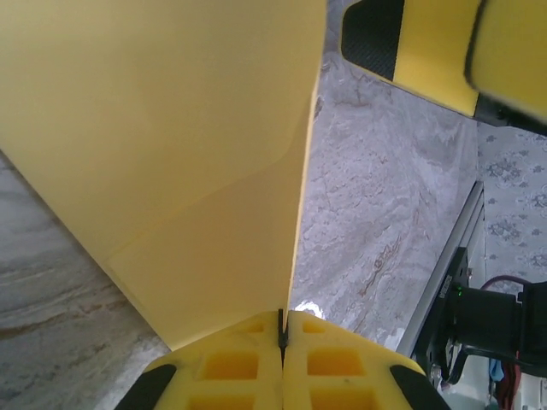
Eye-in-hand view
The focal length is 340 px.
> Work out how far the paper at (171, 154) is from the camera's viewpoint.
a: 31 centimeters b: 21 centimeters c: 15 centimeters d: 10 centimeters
d
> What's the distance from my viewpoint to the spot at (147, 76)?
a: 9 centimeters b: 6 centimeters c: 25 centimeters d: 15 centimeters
a
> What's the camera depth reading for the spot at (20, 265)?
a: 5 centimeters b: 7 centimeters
b
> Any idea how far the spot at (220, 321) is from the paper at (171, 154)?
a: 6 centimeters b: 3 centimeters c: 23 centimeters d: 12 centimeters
a
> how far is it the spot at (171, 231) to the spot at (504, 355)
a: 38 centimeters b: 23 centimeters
a
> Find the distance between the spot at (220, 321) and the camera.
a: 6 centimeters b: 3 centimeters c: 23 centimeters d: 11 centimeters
d
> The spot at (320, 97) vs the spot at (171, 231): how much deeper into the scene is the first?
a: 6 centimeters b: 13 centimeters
a
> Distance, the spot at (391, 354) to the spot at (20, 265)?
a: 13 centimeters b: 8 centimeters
b
